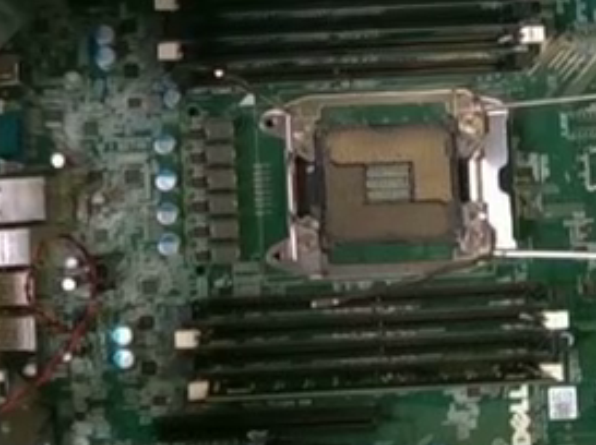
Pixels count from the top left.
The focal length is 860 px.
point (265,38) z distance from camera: 14 inches
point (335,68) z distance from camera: 14 inches
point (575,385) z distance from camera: 15 inches
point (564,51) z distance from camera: 15 inches
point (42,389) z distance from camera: 14 inches
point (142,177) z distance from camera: 14 inches
